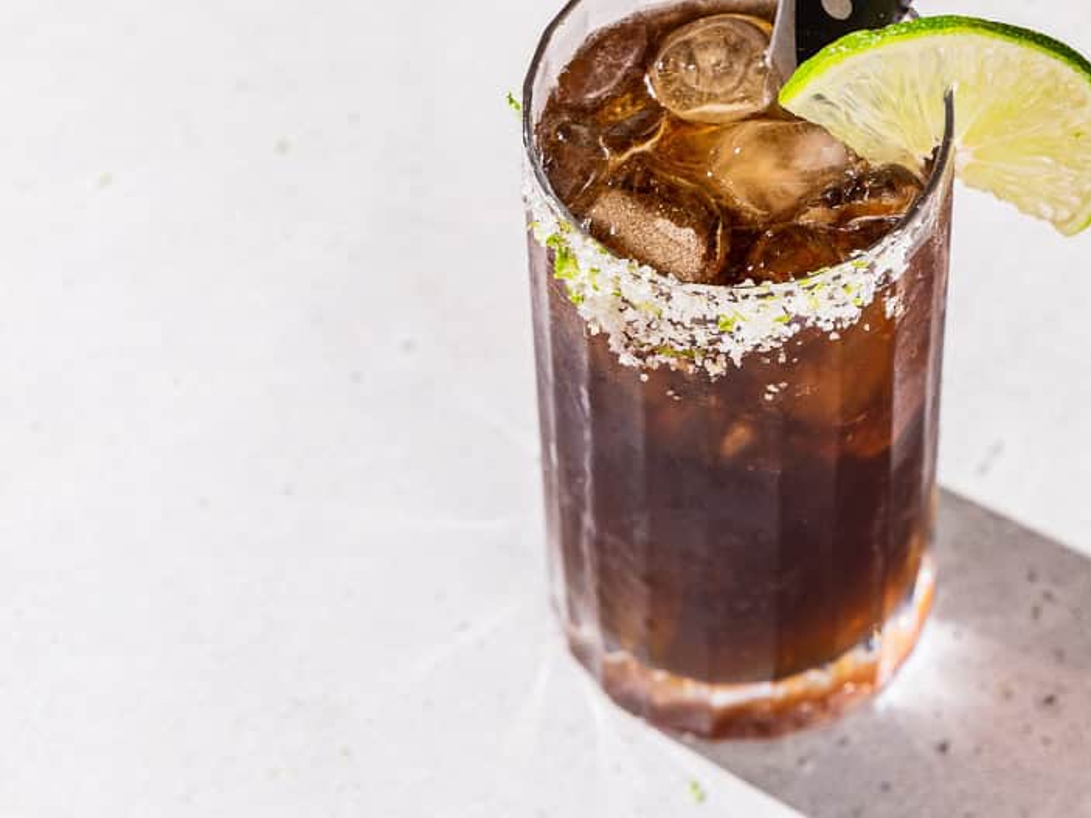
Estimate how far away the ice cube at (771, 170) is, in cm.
48.7
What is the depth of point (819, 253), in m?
0.479
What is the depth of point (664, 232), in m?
0.476
